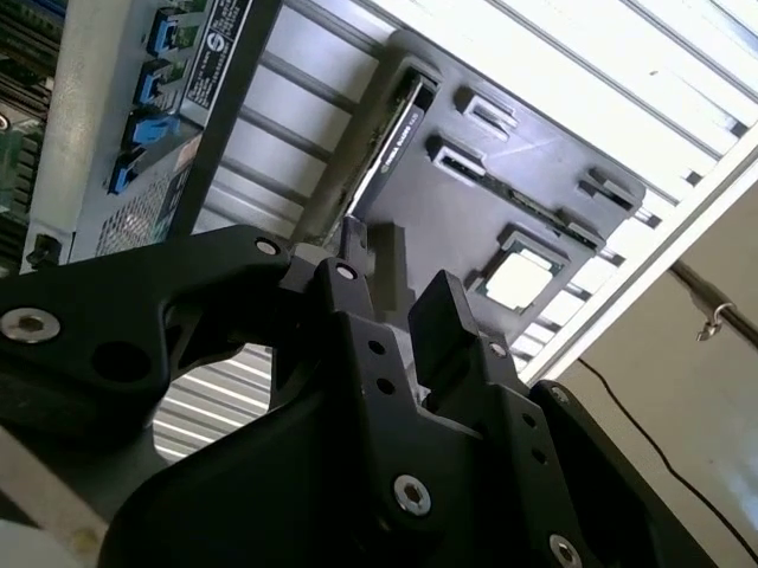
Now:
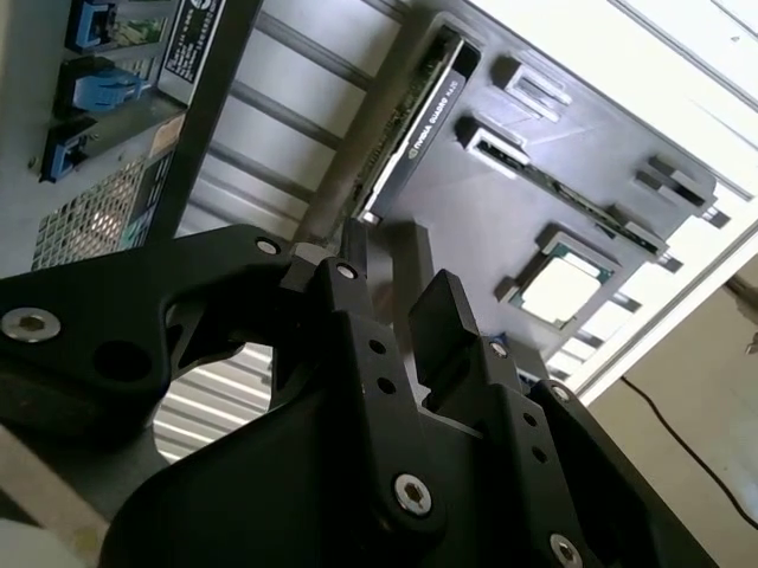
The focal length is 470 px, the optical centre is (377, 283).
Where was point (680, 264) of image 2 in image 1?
[623, 259]
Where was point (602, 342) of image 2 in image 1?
[560, 327]
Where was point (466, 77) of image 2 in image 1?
[424, 110]
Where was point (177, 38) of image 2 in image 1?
[196, 73]
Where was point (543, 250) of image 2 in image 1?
[502, 246]
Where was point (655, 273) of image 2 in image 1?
[601, 266]
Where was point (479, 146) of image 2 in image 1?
[443, 160]
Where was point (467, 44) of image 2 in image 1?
[424, 84]
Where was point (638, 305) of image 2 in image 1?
[589, 295]
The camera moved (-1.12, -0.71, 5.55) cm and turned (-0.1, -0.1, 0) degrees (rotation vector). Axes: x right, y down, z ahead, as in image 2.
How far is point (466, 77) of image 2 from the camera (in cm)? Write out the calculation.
In image 1: (424, 110)
Lens distortion: small
With the camera's turn undone = (424, 110) rotated by (0.1, 0.1, 0) degrees = (425, 109)
Shift in x = 425 − 466 = -41 px
Pixels from centre = 425 − 377 = 48 px
Depth = (focal length × move right − pixels from centre × move ahead) ÷ shift = (470 × (-1.12) − 48 × 5.55) ÷ (-41) = (-526.4 − 266.4) ÷ (-41) = -792.8 ÷ (-41) = 19.3 cm
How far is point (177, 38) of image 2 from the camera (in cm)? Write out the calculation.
In image 1: (196, 73)
Lens distortion: small
With the camera's turn undone = (196, 73) rotated by (0.1, 0.1, 0) degrees = (197, 72)
Shift in y = 72 − 38 = 34 px
Pixels from centre = 72 − 283 = -211 px
Depth = (focal length × move down − pixels from centre × move ahead) ÷ shift = (470 × (-0.71) − (-211) × 5.55) ÷ 34 = (-333.7 − (-1171.05)) ÷ 34 = 837.35 ÷ 34 = 24.6 cm
